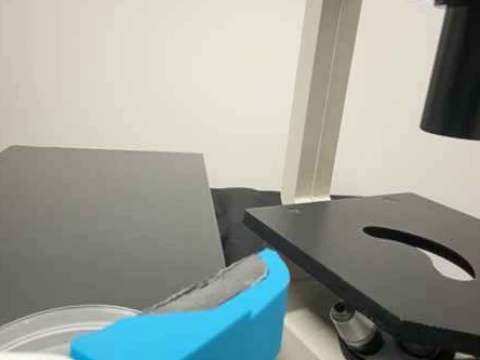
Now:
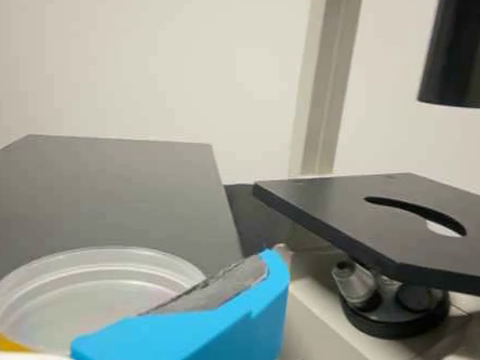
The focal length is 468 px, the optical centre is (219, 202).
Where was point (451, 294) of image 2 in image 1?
hidden
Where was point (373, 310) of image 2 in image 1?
[374, 353]
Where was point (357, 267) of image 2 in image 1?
[356, 312]
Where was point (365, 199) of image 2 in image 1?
[365, 230]
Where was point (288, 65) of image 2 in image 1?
[284, 67]
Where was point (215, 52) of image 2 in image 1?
[210, 54]
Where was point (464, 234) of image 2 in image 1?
[473, 276]
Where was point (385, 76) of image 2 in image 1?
[384, 77]
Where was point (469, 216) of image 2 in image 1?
[479, 252]
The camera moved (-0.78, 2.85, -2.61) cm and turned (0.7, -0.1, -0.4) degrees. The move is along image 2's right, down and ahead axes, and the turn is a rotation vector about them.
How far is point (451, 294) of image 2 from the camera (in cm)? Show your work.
Same point in image 1: hidden, so can't triangulate
Estimated depth: about 36.4 cm
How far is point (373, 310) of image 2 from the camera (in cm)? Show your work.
Same point in image 1: (374, 353)
Lens distortion: small
With the camera's turn undone = (374, 353) rotated by (-0.7, 0.1, 0.4) degrees = (374, 361)
Shift in y = 361 - 310 = 51 px
Pixels from centre = 361 - 202 = 159 px
Depth = (focal length * move down - pixels from centre * move ahead) / shift = (468 * 2.85 - 159 * (-2.61)) / 51 = (1333.8 - (-414.99)) / 51 = 1748.79 / 51 = 34.3 cm
